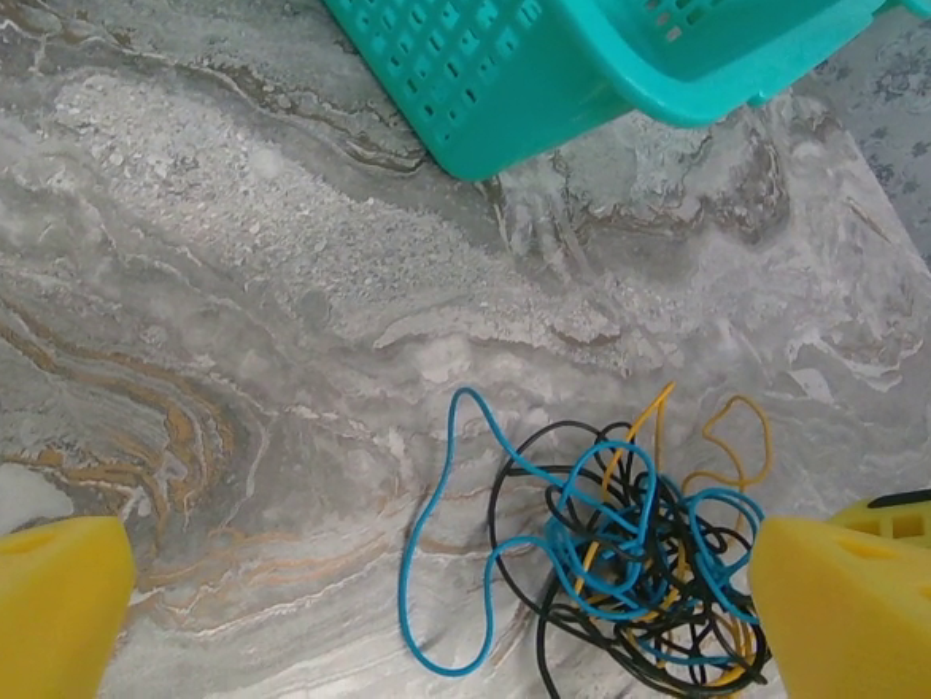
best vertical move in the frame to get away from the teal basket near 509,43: down
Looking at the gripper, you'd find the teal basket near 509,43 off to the right in this shot.
